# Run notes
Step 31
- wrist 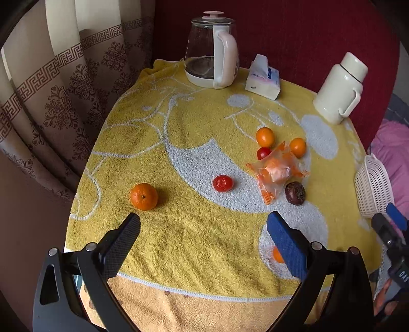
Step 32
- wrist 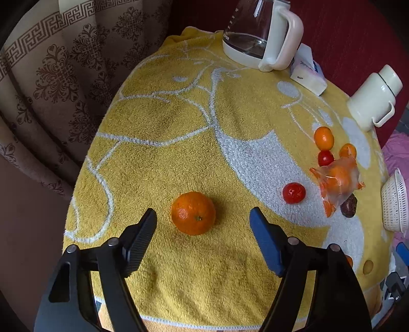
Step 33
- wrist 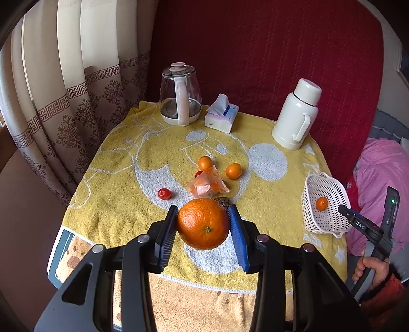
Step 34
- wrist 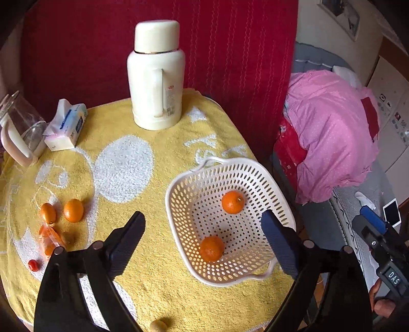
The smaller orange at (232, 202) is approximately 3.8 centimetres in width.
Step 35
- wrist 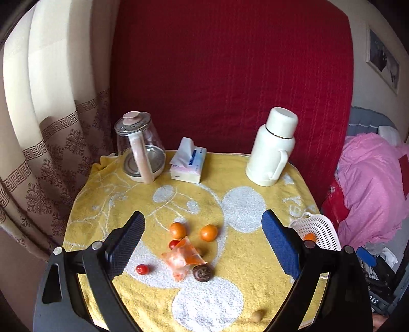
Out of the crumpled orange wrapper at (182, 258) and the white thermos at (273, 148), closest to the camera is the crumpled orange wrapper.
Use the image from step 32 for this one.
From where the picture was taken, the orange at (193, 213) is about 12.3 centimetres away.
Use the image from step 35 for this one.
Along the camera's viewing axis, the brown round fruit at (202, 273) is 27.6 centimetres out.
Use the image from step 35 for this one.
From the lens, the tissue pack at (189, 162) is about 47.7 centimetres away.
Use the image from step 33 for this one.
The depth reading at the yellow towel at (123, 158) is 41.5 centimetres.
